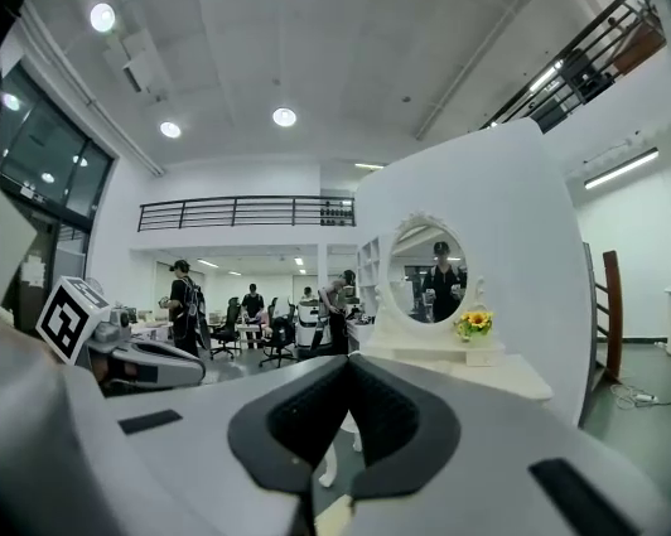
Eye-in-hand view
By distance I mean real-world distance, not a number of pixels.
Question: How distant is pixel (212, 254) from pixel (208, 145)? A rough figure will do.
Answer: Looks like 3.1 m.

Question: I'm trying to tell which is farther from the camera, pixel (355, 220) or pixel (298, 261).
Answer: That's pixel (298, 261).

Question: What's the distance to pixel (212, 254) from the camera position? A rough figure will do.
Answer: Close to 4.7 m.

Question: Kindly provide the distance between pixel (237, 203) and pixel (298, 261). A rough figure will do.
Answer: Best guess: 2.3 m.

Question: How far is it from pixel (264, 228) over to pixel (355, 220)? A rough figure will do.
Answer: Estimated: 2.2 m.

